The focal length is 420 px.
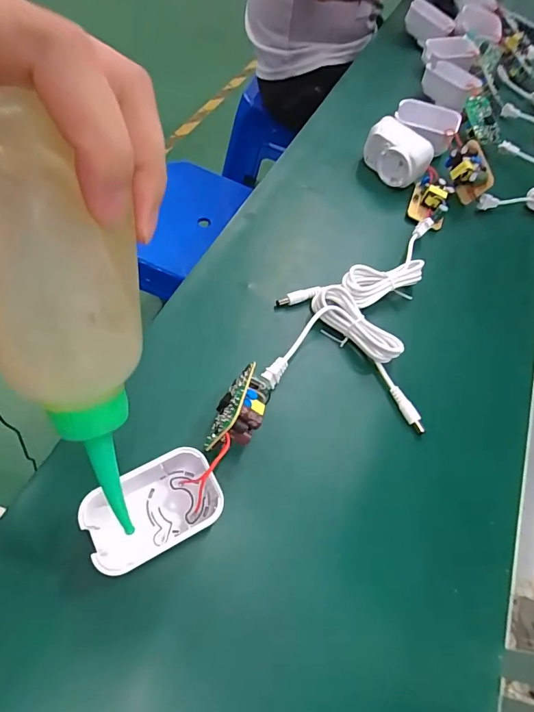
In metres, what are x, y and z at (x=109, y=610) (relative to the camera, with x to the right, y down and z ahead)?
(-0.109, 0.176, 0.292)

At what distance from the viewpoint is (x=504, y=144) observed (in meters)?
0.508

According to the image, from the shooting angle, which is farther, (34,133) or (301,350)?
(301,350)

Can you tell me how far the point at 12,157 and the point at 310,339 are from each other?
0.804 feet

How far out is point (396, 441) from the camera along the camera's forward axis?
313 mm

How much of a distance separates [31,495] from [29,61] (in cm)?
22.7

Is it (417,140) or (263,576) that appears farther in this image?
(417,140)

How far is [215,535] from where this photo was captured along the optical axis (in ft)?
1.034

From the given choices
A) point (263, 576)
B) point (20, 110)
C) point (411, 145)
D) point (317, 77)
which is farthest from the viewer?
point (317, 77)

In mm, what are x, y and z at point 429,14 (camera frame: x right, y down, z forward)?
(245, -515, 635)

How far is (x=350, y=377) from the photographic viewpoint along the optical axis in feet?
1.078

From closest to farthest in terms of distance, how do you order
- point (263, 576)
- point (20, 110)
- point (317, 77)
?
point (20, 110)
point (263, 576)
point (317, 77)

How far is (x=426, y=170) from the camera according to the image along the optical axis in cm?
44.9

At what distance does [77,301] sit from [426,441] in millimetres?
265

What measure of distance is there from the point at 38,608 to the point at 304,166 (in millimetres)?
439

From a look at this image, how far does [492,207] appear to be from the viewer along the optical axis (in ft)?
1.519

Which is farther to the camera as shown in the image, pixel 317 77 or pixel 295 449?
pixel 317 77

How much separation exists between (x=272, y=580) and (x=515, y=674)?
0.152 metres

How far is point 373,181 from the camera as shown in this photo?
0.462 meters

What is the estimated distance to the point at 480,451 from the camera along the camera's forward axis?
317 millimetres

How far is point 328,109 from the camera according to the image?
0.495 meters

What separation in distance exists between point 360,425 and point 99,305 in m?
0.226

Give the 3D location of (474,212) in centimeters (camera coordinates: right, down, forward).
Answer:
(23.2, -16.0, 47.1)
